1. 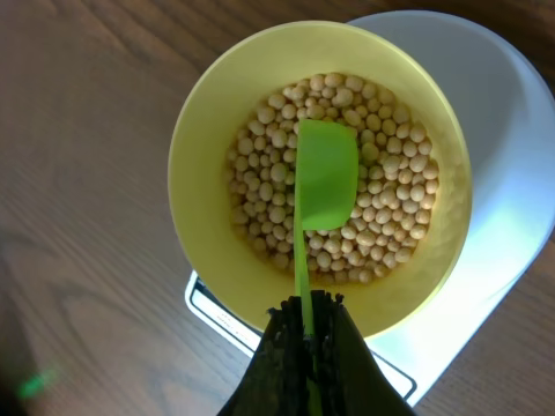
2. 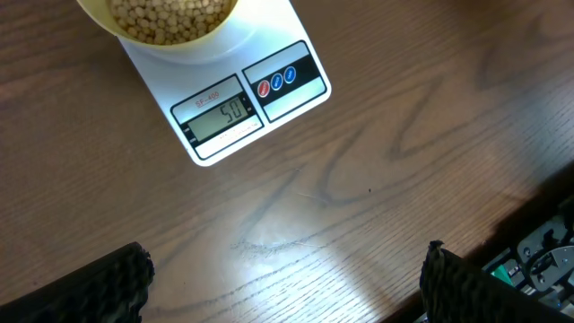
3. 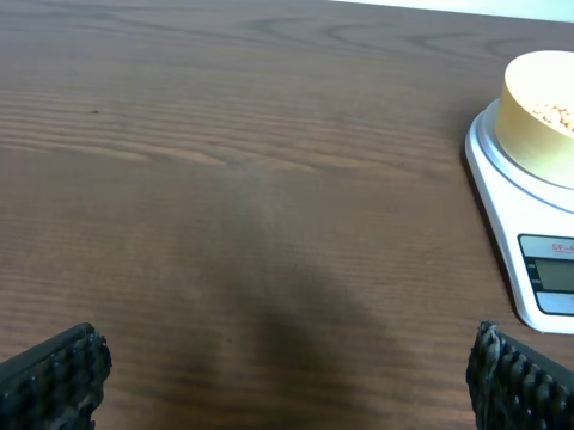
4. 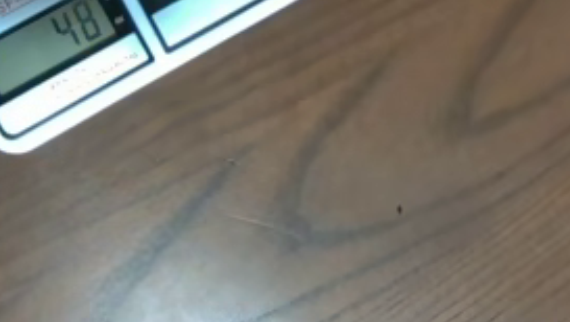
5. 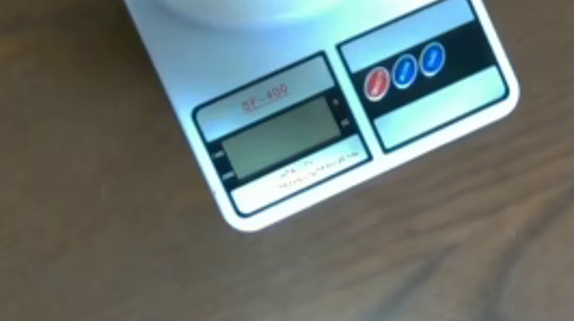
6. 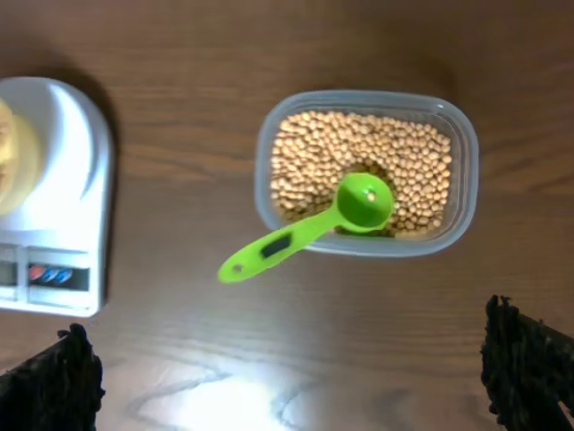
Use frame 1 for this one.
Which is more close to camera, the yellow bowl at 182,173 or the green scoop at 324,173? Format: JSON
{"answer": "green scoop"}

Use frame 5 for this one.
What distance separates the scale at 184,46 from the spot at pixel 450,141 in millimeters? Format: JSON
{"answer_mm": 134}

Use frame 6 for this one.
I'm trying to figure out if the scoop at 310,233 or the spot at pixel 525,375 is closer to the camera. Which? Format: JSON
{"answer": "spot at pixel 525,375"}

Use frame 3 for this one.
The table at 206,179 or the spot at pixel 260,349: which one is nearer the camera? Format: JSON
{"answer": "spot at pixel 260,349"}

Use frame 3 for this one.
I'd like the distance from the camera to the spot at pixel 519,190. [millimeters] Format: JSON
{"answer_mm": 278}

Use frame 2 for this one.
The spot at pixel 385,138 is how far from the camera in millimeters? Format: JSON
{"answer_mm": 321}

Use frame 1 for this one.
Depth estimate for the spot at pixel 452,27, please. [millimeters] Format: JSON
{"answer_mm": 148}

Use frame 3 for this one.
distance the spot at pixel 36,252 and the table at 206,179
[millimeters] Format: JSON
{"answer_mm": 120}

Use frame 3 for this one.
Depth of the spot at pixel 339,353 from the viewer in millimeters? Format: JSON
{"answer_mm": 217}

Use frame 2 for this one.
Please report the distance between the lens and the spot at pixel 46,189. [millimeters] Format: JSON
{"answer_mm": 258}

